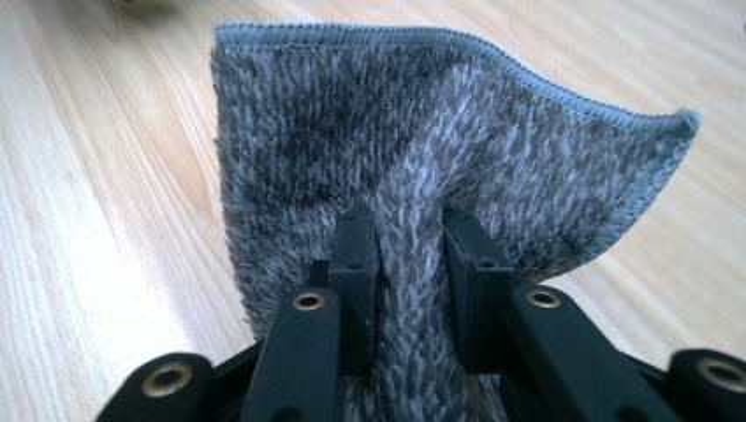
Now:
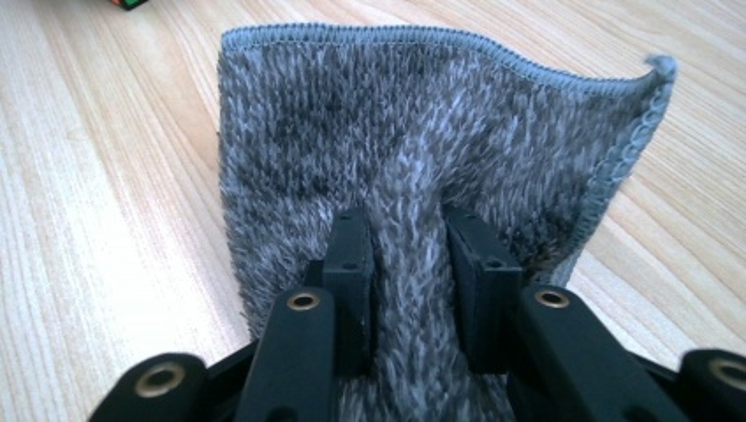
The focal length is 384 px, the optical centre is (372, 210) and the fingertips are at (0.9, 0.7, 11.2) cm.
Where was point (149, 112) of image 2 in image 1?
[141, 154]
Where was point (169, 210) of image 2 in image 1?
[160, 245]
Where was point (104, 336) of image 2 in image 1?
[101, 360]
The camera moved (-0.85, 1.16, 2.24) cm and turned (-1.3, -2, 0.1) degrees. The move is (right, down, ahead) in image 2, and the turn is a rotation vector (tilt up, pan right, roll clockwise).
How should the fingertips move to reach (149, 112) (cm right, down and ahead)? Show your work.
Same point in image 1: (141, 154)
Lens distortion: small
Without the rotation = (141, 154) rotated by (1.3, 2, -0.1) degrees = (158, 147)
Disparity in y = 147 − 112 = 35 px
Pixels from centre = 147 − 210 = -63 px
Depth = (focal length × move down − pixels from centre × move ahead) ÷ disparity = (384 × 1.16 − (-63) × 2.24) ÷ 35 = (445.44 − (-141.12)) ÷ 35 = 586.56 ÷ 35 = 16.8 cm
Right of the camera = (x − centre x) × depth ÷ focal length = (149 − 372) × 16.8 ÷ 384 = -9.8 cm
Down from the camera = (y − centre y) × depth ÷ focal length = (112 − 210) × 16.8 ÷ 384 = -4.3 cm
From the fingertips = (right, down, depth) − fingertips = (-9.8, -4.3, 16.8) − (0.9, 0.7, 11.2) = (-10.7, -5.0, 5.6) cm
If I closed now, would that point be between the fingertips? no
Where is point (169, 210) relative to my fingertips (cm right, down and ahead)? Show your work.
Same point in image 1: (160, 245)
Lens distortion: small
Without the rotation = (160, 245) rotated by (1.3, 2, -0.1) degrees = (178, 236)
Disparity in y = 236 − 210 = 26 px
Pixels from centre = 236 − 210 = 26 px
Depth = (focal length × move down − pixels from centre × move ahead) ÷ disparity = (384 × 1.16 − 26 × 2.24) ÷ 26 = (445.44 − 58.24) ÷ 26 = 387.2 ÷ 26 = 14.9 cm
Right of the camera = (x − centre x) × depth ÷ focal length = (169 − 372) × 14.9 ÷ 384 = -7.9 cm
Down from the camera = (y − centre y) × depth ÷ focal length = (210 − 210) × 14.9 ÷ 384 = 0.0 cm
From the fingertips = (right, down, depth) − fingertips = (-7.9, 0.0, 14.9) − (0.9, 0.7, 11.2) = (-8.8, -0.7, 3.7) cm
If I closed now, would that point be between the fingertips? no
